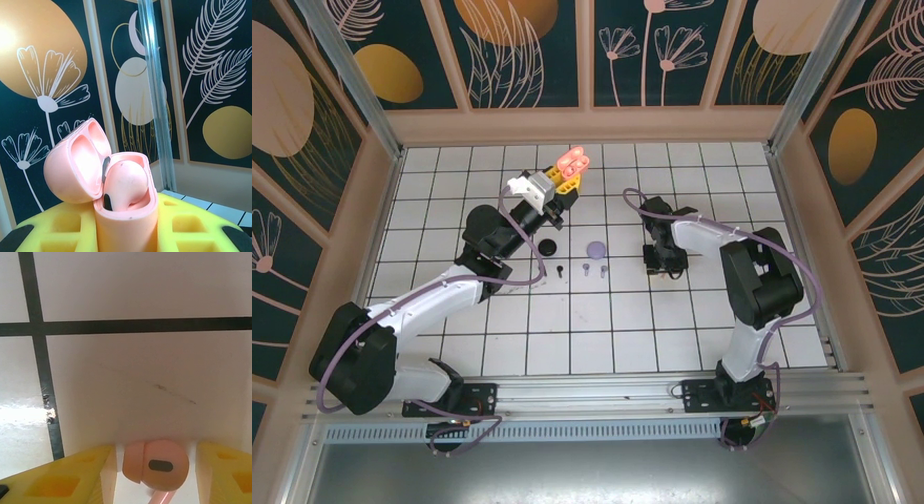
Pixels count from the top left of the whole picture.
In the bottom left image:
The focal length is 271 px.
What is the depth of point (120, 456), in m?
0.09
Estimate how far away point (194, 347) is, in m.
0.08
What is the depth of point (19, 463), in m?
0.09
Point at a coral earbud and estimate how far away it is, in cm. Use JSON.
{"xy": [157, 463], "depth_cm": 8.5}
